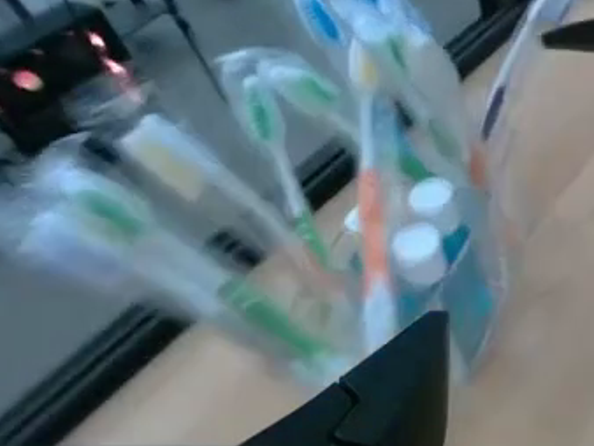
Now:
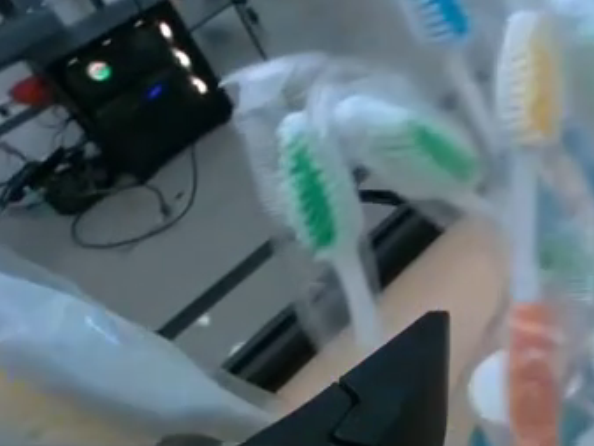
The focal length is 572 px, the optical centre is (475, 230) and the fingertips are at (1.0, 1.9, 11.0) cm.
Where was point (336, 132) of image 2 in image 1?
[270, 81]
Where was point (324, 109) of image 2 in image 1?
[264, 72]
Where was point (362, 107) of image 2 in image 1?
[281, 70]
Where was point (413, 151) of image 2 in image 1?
[305, 90]
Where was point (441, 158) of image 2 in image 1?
[319, 93]
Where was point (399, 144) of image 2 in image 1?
[298, 86]
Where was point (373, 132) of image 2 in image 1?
[286, 80]
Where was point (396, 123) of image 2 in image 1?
[297, 76]
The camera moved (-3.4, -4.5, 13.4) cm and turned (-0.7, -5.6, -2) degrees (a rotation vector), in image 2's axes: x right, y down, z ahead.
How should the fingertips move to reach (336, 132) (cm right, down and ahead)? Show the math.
Match in image 1: (270, 81)
Lens distortion: too large to triangulate
Depth by eye ≈ 10.9 cm
Right of the camera = (x - centre x) * depth / focal length = (336 - 475) * 10.9 / 572 = -2.6 cm
Down from the camera = (y - centre y) * depth / focal length = (132 - 230) * 10.9 / 572 = -1.9 cm
From the fingertips = (right, down, depth) - fingertips = (-2.6, -1.9, 10.9) - (1.0, 1.9, 11.0) = (-3.6, -3.8, -0.1) cm
Between the fingers? no
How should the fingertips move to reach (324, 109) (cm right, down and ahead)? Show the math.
Match in image 1: (264, 72)
Lens distortion: too large to triangulate
Depth by eye ≈ 10.8 cm
Right of the camera = (x - centre x) * depth / focal length = (324 - 475) * 10.8 / 572 = -2.9 cm
Down from the camera = (y - centre y) * depth / focal length = (109 - 230) * 10.8 / 572 = -2.3 cm
From the fingertips = (right, down, depth) - fingertips = (-2.9, -2.3, 10.8) - (1.0, 1.9, 11.0) = (-3.9, -4.2, -0.2) cm
Between the fingers? no
